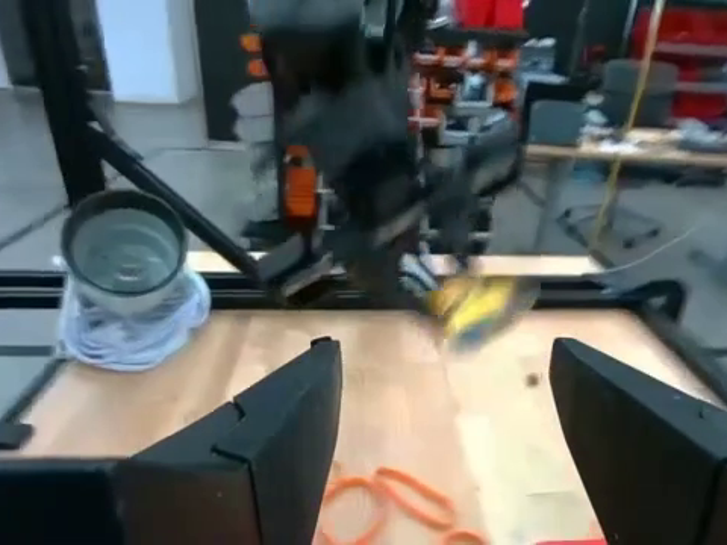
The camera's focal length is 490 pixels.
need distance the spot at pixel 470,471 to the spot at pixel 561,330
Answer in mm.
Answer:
286
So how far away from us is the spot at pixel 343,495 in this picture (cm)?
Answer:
40.6
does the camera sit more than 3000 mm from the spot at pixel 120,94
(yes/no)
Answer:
yes
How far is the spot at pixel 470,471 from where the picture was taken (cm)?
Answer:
42.8
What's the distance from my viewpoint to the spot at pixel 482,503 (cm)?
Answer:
40.0
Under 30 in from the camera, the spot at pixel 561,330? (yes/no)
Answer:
yes
